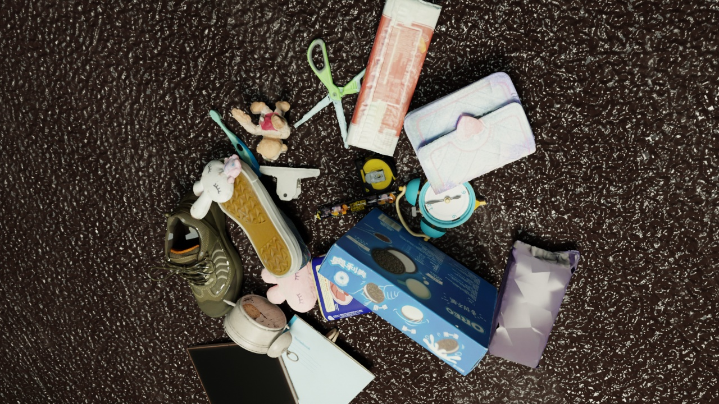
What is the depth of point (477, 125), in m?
0.69
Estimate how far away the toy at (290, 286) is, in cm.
89.5
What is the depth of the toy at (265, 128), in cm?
80.9
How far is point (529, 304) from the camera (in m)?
0.76
